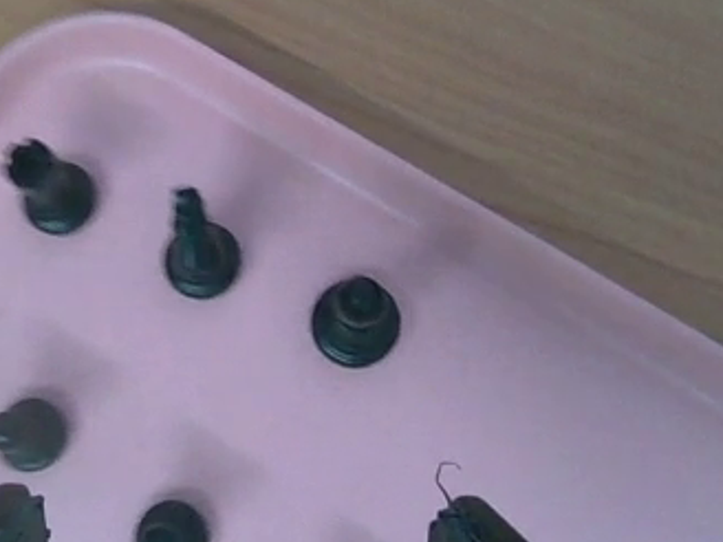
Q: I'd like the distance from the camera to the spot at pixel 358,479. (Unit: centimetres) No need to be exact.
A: Looking through the camera, the spot at pixel 358,479 is about 19 centimetres away.
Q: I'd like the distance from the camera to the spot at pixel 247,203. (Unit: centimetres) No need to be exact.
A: Looking through the camera, the spot at pixel 247,203 is about 20 centimetres away.
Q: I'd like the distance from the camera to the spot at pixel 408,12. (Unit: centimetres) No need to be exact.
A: Looking through the camera, the spot at pixel 408,12 is about 22 centimetres away.
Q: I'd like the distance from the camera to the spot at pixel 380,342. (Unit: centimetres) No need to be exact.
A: Looking through the camera, the spot at pixel 380,342 is about 19 centimetres away.
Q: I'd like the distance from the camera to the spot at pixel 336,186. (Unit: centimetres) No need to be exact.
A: Looking through the camera, the spot at pixel 336,186 is about 20 centimetres away.
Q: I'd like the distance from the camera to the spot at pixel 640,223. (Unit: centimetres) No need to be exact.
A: Looking through the camera, the spot at pixel 640,223 is about 21 centimetres away.
